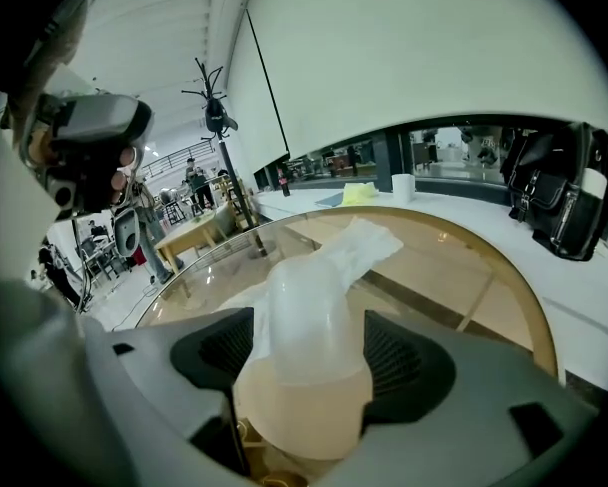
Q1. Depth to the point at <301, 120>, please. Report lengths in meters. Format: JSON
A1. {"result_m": 0.832}

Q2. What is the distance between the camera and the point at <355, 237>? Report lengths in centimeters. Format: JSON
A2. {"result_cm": 21.3}

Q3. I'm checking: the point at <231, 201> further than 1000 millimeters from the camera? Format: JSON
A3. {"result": true}

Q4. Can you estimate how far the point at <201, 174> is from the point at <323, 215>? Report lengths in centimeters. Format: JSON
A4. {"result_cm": 479.3}

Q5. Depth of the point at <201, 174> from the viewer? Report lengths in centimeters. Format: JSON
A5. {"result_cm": 365.0}

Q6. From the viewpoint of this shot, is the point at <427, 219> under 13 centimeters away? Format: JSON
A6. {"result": false}

